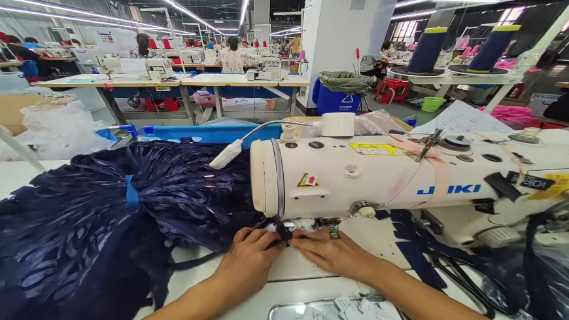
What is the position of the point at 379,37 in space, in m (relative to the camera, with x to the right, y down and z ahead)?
(1.126, -1.947, 2.430)

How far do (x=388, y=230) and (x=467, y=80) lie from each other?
49.3 cm

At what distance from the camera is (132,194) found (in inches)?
13.13

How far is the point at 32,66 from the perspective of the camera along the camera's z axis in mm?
3337

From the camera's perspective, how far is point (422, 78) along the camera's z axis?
49.0 centimetres

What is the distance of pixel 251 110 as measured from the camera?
2354 millimetres

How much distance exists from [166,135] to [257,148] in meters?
0.753

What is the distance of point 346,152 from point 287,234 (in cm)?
23.9

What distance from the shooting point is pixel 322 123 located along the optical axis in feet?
0.899

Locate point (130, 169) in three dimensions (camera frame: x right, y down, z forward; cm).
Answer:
(-32.8, 2.7, 42.0)

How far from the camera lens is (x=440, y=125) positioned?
702mm

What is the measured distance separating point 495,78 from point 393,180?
559mm

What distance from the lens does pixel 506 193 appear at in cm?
24.3

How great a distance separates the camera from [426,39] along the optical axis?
1.386ft

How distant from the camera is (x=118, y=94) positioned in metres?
1.802

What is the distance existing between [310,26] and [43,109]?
2620 millimetres

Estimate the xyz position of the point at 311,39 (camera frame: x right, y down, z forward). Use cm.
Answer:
(30.1, -182.5, 225.4)
